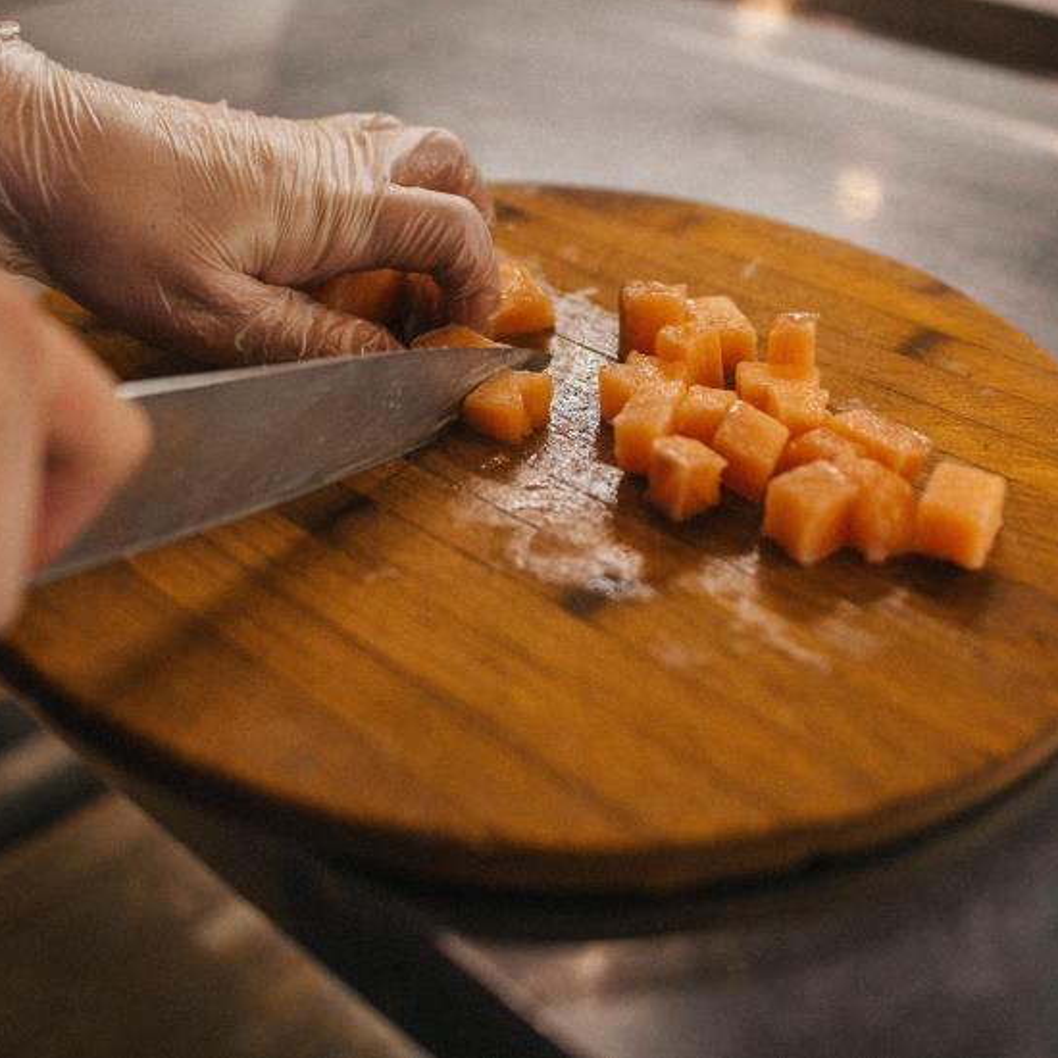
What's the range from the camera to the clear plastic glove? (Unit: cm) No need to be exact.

approximately 49 cm

